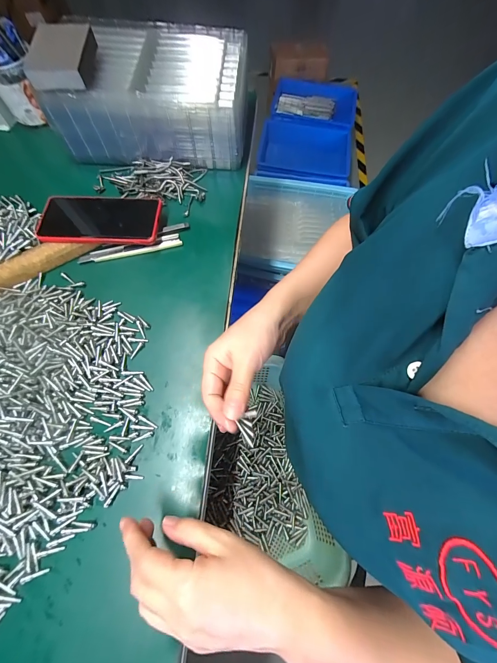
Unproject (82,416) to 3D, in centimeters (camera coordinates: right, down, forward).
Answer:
(-18.5, 9.5, 32.1)

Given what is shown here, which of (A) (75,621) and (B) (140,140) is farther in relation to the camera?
(B) (140,140)

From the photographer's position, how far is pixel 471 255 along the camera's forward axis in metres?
0.140

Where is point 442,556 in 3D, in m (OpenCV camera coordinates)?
(0.104, 0.120, 0.154)

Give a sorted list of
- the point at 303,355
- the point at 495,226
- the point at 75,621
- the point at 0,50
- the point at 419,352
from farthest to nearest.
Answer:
the point at 0,50 → the point at 75,621 → the point at 303,355 → the point at 419,352 → the point at 495,226

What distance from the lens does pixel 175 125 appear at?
399mm

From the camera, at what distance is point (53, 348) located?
0.331 metres

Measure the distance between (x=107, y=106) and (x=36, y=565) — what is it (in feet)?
1.717

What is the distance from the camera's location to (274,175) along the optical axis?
119.0cm

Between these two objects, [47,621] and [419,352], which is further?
[47,621]

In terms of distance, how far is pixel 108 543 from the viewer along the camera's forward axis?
0.280 metres

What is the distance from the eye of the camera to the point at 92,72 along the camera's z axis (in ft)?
1.252

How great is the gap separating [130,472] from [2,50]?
2.025 ft

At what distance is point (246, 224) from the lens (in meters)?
0.750

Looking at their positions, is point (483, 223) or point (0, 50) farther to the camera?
point (0, 50)

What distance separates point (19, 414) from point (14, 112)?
0.487 meters

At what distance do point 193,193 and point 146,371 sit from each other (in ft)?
0.922

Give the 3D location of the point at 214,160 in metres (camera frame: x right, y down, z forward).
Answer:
(-0.053, -0.267, 0.448)

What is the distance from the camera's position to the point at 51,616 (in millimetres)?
257

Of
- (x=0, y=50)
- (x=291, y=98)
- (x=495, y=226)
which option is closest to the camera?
(x=495, y=226)

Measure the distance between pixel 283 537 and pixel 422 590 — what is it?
0.902 feet

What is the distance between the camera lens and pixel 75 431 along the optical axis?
31.5cm

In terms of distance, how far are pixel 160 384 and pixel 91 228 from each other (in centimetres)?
52.8
